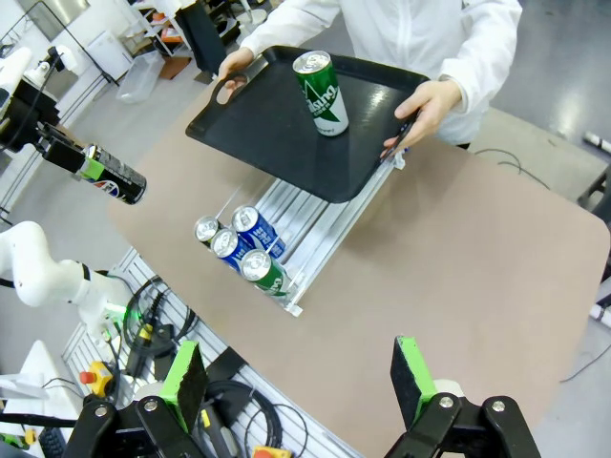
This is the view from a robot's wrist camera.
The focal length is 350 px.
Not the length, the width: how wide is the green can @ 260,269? 0.048 m
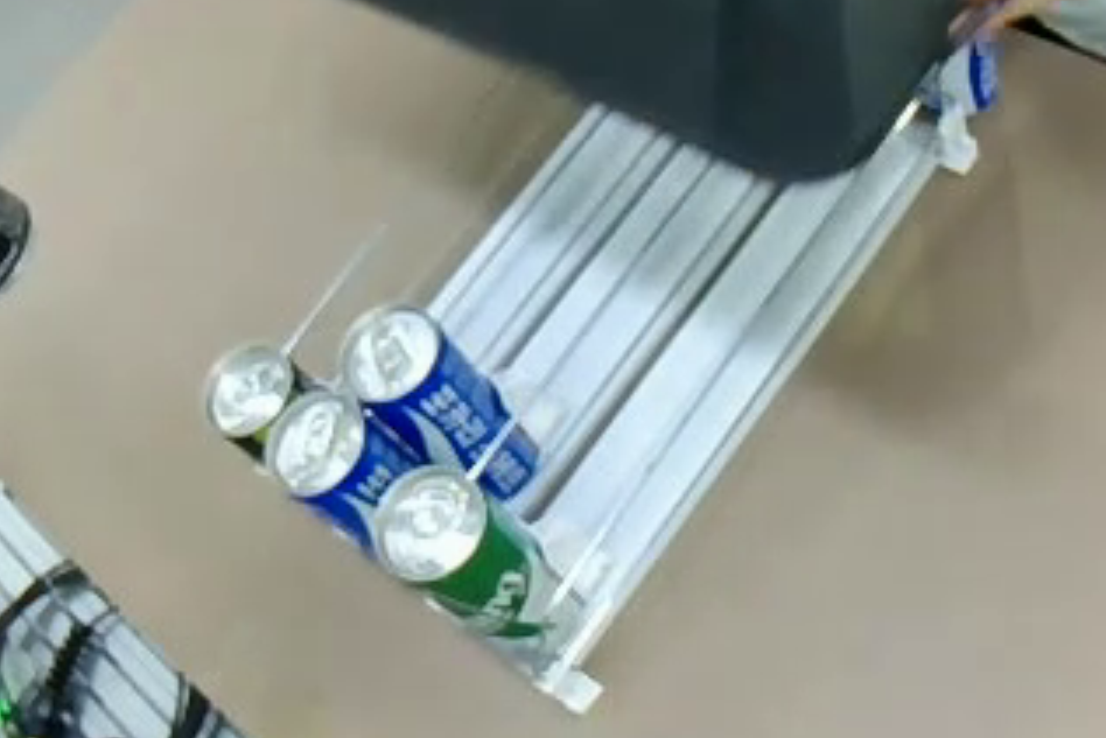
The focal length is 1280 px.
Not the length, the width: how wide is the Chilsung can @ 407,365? 0.048 m
